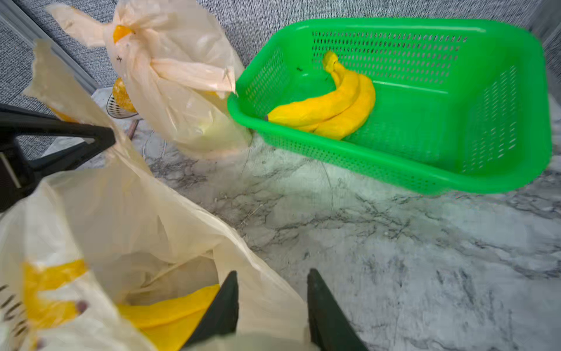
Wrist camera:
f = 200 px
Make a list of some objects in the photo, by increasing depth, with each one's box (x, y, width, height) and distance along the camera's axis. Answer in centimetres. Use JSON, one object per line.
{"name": "yellow banana", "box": [113, 25, 22, 18], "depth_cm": 24.6}
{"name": "yellow banana", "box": [268, 62, 91, 66], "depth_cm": 29.7}
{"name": "yellow banana", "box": [314, 74, 62, 66], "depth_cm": 30.4}
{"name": "green plastic basket", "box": [228, 18, 323, 176], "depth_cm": 32.3}

